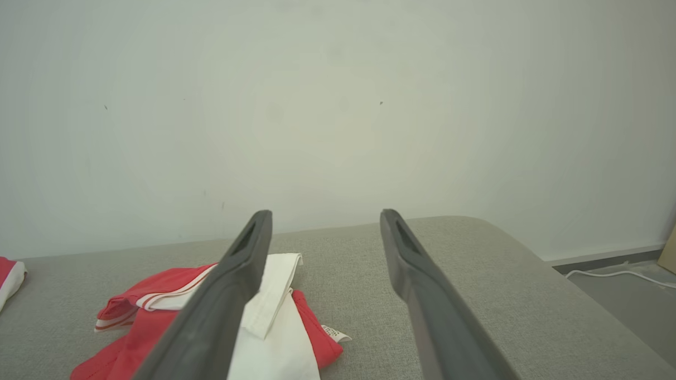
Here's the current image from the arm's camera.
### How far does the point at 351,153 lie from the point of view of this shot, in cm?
About 60.6 centimetres

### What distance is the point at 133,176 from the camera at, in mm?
About 575 millimetres

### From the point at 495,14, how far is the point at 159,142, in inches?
About 28.7 inches

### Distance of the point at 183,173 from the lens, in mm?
About 584 millimetres

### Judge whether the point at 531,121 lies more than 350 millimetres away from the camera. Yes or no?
Yes

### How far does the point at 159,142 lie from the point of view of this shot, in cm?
About 55.6 centimetres

